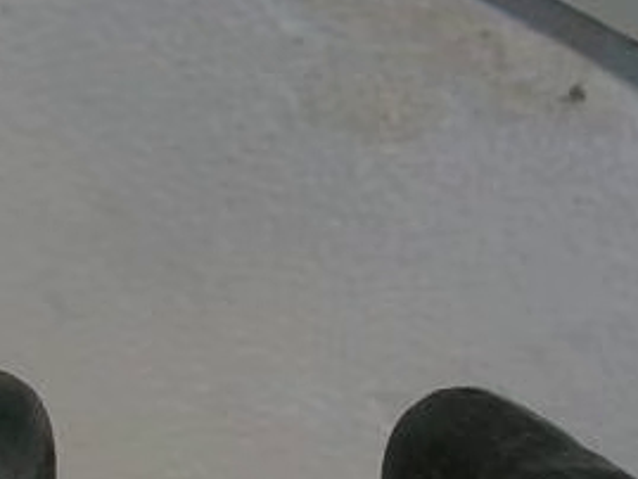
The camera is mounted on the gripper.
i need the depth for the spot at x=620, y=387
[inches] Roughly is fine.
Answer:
13
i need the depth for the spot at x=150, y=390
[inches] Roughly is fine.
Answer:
13
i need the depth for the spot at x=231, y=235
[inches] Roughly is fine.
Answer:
12
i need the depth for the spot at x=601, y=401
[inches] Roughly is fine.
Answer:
13
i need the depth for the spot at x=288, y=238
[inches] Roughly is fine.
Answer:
12
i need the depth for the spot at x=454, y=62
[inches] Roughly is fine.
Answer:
11
